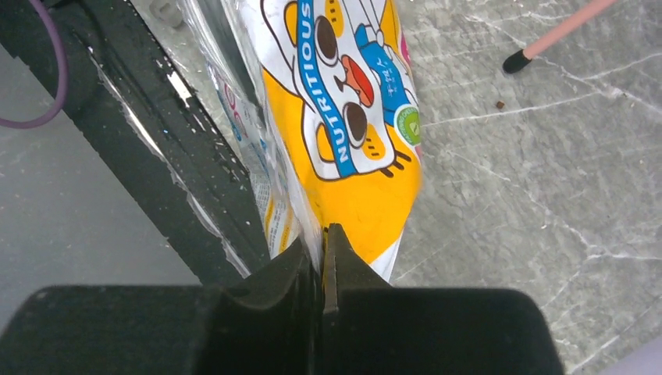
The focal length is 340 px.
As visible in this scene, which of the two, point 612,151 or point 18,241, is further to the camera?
point 612,151

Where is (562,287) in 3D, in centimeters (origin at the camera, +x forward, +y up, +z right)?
(46.2, -14.0, 31.1)

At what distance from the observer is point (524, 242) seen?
441mm

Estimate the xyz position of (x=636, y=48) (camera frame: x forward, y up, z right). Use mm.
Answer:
(409, 167, 365)

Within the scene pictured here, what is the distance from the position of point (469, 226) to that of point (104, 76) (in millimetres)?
446

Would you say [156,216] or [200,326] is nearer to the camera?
[200,326]

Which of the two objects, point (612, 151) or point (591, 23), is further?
point (612, 151)

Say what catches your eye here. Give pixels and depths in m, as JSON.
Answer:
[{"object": "bag", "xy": [351, 117], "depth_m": 0.165}]

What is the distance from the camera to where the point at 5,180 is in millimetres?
351

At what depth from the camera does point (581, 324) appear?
47.8cm

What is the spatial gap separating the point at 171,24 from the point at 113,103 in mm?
101

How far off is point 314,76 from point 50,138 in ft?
1.148

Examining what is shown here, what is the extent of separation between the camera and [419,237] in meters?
0.422

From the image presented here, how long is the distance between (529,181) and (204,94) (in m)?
0.402

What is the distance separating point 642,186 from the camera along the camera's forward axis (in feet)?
1.465

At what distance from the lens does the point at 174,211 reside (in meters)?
0.377

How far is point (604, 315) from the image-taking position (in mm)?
480

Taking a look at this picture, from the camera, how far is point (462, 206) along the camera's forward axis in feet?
1.383
